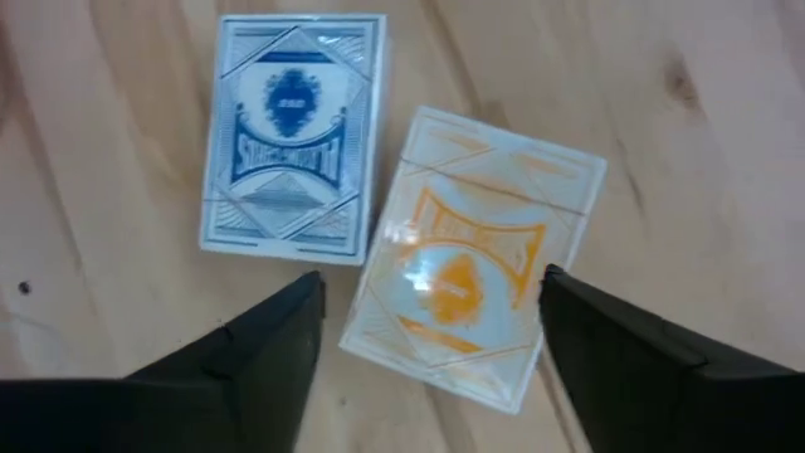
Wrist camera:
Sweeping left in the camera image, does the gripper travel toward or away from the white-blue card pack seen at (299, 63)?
toward
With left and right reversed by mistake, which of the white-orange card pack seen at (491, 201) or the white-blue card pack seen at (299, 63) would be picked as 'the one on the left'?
the white-orange card pack
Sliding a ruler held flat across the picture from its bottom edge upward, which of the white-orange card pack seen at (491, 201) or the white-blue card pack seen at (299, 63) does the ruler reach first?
the white-orange card pack
